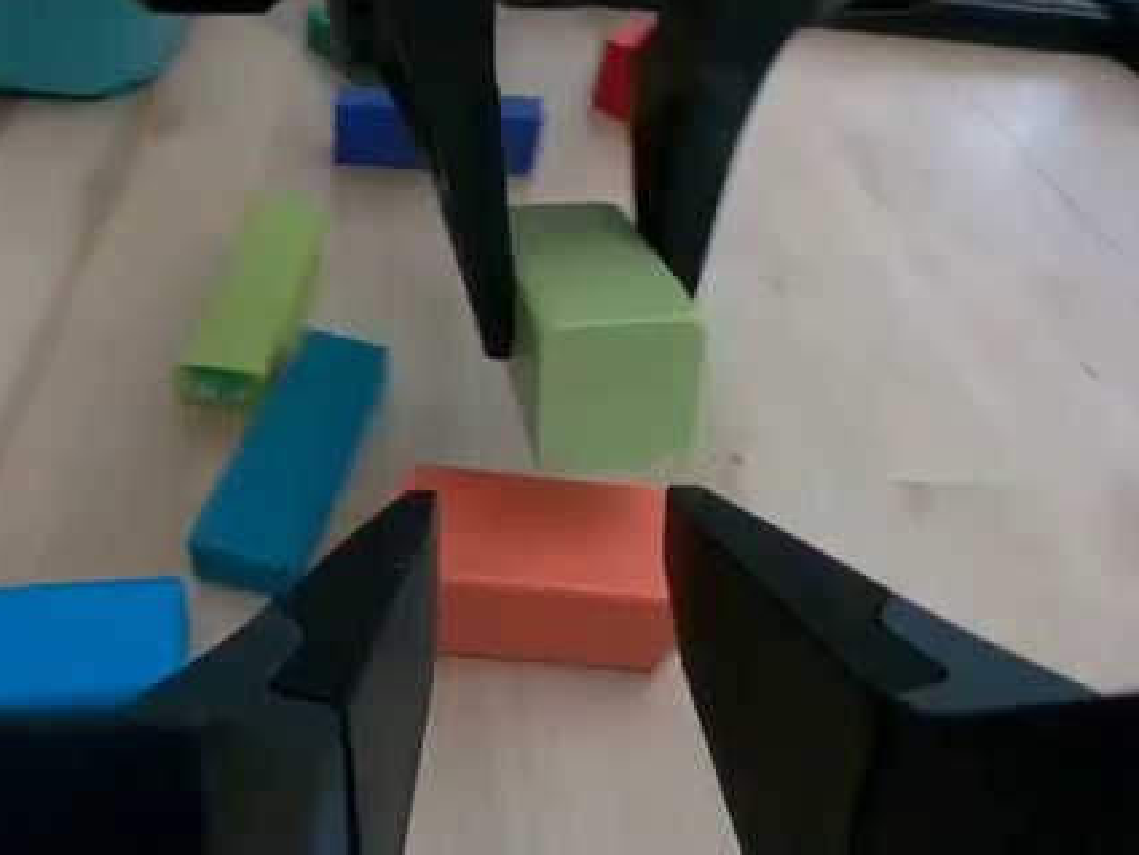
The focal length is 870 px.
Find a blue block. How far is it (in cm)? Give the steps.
Position in the image: (258, 532)
Edges: (244, 438), (342, 487)
Size in pixels = sqrt((342 - 244)**2 + (487 - 438)**2) = 110 px
Actual size ~ 2.6 cm
Depth = focal length * actual size / size in pixels = 870 * 2.6 / 110 = 20.6 cm
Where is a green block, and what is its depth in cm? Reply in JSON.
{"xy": [609, 328], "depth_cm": 14.6}
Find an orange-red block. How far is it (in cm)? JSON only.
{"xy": [550, 542], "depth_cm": 17.7}
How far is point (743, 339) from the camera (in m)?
0.275
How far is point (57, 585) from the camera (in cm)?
17.4
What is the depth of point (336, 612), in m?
0.073
